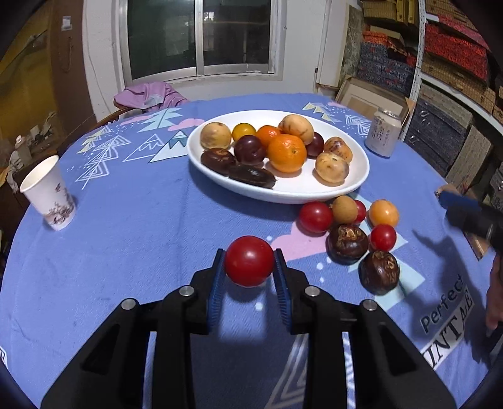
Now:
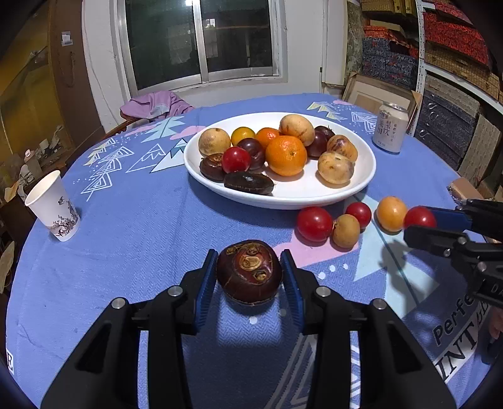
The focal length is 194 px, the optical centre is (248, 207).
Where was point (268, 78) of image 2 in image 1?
[263, 75]
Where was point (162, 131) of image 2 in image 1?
[159, 122]
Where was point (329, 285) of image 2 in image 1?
[325, 277]
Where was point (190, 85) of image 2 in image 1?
[185, 78]
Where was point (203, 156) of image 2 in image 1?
[204, 149]
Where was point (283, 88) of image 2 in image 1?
[277, 86]
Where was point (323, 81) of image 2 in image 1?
[318, 81]
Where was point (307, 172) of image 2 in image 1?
[305, 170]
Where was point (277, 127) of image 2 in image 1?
[277, 126]
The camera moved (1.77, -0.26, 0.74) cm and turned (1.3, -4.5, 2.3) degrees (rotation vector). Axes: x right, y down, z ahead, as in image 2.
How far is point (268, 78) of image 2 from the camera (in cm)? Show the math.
In image 1: (263, 75)
Lens distortion: too large to triangulate
Depth ≈ 116.4 cm
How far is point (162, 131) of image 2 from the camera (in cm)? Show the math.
In image 1: (159, 122)
Lens distortion: too large to triangulate
Depth ≈ 39.4 cm
